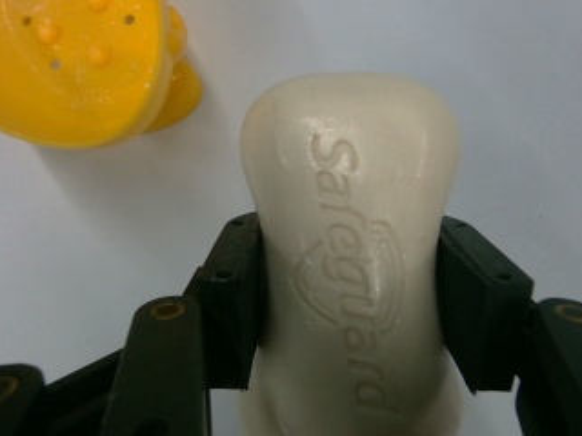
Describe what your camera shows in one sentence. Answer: A black gripper is around an off-white bar of Safeguard soap above a pale surface, with part of a yellow dish with small holes and bumps at the upper left.
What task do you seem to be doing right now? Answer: I seem to be picking up or placing a bar of soap.
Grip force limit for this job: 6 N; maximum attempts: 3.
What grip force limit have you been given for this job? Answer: 6 N
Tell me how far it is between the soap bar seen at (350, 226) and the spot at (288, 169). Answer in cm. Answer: 1.7
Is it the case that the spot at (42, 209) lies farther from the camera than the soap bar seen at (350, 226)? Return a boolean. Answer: True
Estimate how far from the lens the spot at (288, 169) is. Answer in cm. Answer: 8.2
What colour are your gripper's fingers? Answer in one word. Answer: Black
